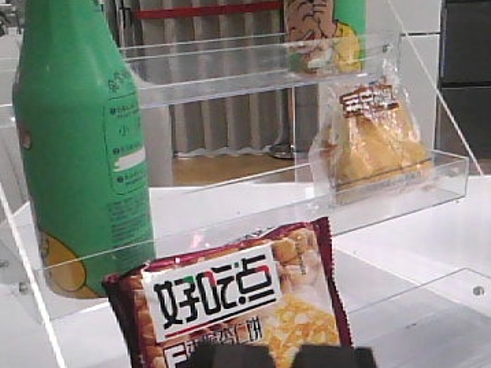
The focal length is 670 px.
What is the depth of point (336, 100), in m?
0.486
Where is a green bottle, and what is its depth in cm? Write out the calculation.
Location: (78, 132)
Endpoints: (16, 124), (141, 109)
Size in pixels = sqrt((141 - 16)**2 + (124 - 109)**2) = 126 px
Physical size ~ 6.5 cm
Depth = focal length * physical size / size in pixels = 670 * 6.5 / 126 = 34.6 cm
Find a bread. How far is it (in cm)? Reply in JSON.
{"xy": [375, 140], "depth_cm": 49.4}
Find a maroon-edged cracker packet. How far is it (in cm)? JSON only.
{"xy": [237, 305], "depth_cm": 37.3}
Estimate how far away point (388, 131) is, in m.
0.502
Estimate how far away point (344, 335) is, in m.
0.425
